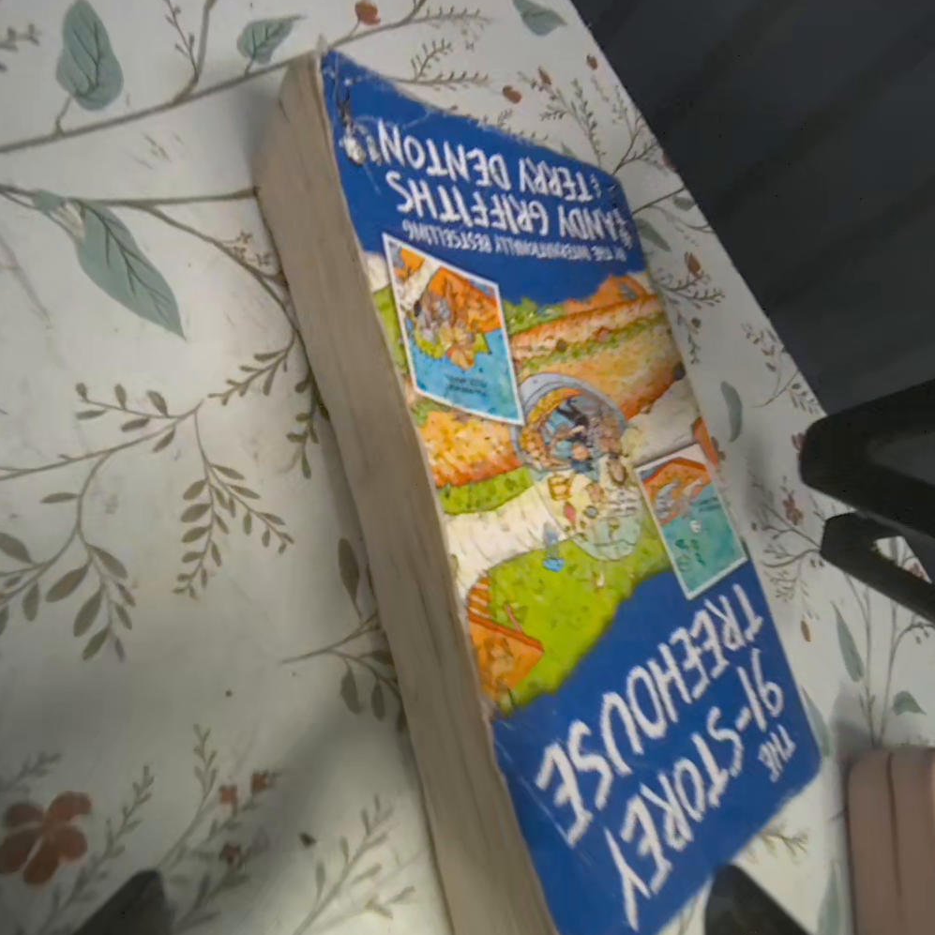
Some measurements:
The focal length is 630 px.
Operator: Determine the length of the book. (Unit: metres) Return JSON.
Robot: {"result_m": 0.195}
